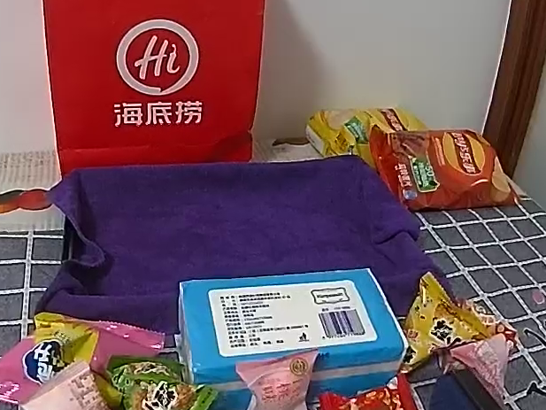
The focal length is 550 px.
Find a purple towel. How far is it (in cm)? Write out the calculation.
Position in the image: (232, 223)
Edges: (70, 253), (417, 237)
Apparent size = sqrt((417 - 70)^2 + (253 - 237)^2) = 347 px
Actual size ≈ 33.3 cm
Depth = focal length * actual size / apparent size = 550 * 33.3 / 347 = 52.8 cm
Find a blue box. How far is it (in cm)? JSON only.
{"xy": [285, 329], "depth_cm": 37.0}
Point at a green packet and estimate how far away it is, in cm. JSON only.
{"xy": [161, 400], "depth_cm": 33.4}
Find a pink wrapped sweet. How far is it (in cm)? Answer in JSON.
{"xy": [280, 387], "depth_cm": 32.8}
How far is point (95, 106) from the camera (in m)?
0.564
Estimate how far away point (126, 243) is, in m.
0.528
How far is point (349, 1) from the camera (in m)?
0.672
